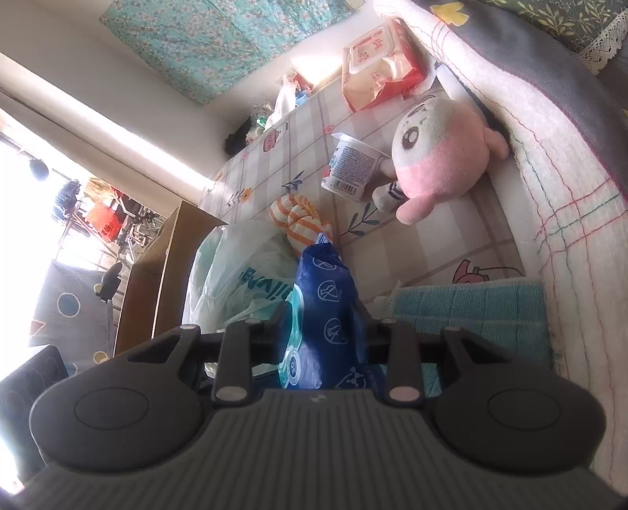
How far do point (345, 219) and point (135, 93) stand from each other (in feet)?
5.99

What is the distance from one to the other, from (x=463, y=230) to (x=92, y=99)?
1877mm

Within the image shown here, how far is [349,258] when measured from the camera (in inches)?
12.11

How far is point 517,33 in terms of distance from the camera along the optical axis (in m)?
0.16

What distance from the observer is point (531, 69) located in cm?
14.7

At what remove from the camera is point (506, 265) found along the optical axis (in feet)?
0.63

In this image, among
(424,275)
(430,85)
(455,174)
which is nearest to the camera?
(455,174)

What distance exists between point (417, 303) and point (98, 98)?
187.9cm

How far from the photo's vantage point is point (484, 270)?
201mm

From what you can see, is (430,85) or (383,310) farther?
(430,85)

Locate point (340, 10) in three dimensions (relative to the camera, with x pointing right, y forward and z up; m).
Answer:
(0.124, 1.304, 1.301)

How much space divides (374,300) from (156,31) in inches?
79.47

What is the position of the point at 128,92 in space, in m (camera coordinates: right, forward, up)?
(-1.175, 1.382, 0.905)

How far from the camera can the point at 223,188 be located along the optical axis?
674 mm

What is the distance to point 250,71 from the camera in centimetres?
162.5

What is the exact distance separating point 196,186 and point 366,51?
1.64 m

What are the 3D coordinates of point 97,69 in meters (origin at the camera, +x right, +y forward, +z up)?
(-1.369, 1.207, 1.051)

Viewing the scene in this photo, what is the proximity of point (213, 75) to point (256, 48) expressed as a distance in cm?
33.5

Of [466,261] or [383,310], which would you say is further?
[383,310]

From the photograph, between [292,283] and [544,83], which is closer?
[544,83]

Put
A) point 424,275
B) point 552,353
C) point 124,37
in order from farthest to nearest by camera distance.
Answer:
point 124,37, point 424,275, point 552,353

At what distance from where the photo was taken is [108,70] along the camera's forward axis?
127.4 centimetres

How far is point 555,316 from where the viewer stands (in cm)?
12.4
